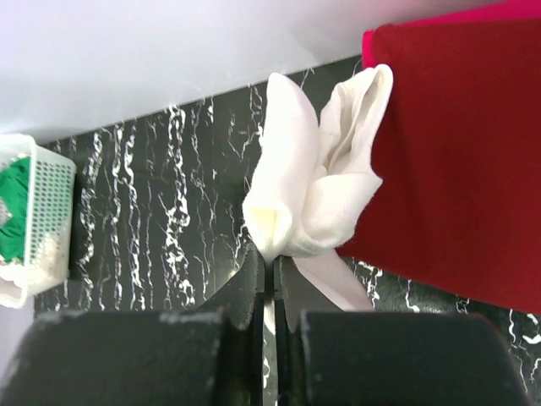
the spot at pixel (401, 42) distance from viewpoint - 10.9in.
closer to viewer the spot at pixel (349, 222) vs the spot at pixel (505, 250) - The spot at pixel (349, 222).
real distance the spot at pixel (483, 29) to the spot at pixel (349, 222) - 8.6in.
far object the spot at pixel (498, 46) vs the spot at pixel (174, 245) - The spot at pixel (174, 245).
depth to the spot at pixel (483, 29) - 9.8in.
